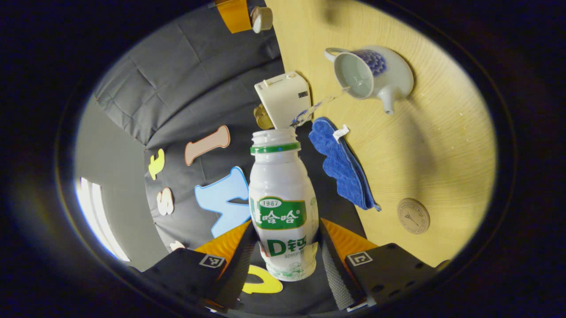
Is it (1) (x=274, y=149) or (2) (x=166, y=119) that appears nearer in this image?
(1) (x=274, y=149)

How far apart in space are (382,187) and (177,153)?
0.94 metres

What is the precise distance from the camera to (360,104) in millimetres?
229

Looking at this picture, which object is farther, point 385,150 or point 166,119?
point 166,119

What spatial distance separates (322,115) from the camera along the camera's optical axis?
0.44 meters

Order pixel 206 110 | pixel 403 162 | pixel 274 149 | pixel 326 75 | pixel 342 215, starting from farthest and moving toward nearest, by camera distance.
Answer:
pixel 206 110 → pixel 342 215 → pixel 326 75 → pixel 403 162 → pixel 274 149

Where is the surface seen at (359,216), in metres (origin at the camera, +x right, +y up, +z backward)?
(0.303, -0.250, -0.464)

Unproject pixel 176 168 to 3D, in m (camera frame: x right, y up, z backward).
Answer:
(-0.597, -0.048, -0.627)

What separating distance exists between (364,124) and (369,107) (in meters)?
0.05

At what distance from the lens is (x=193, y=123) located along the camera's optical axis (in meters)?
0.68

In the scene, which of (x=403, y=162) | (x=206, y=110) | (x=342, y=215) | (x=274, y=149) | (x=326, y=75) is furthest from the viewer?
(x=206, y=110)

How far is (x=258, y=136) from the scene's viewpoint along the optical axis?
0.10 m

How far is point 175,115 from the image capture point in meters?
0.69

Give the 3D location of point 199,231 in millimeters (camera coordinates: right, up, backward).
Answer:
(-398, -379, -512)

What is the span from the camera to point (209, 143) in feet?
2.07

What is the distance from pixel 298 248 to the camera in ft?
0.30

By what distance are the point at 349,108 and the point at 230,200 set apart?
0.55 m

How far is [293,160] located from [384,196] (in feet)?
1.04

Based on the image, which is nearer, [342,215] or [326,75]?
[326,75]

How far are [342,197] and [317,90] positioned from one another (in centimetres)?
43.1

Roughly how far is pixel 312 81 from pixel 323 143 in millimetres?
230

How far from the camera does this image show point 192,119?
68.4 cm

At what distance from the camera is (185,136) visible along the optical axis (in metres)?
0.68
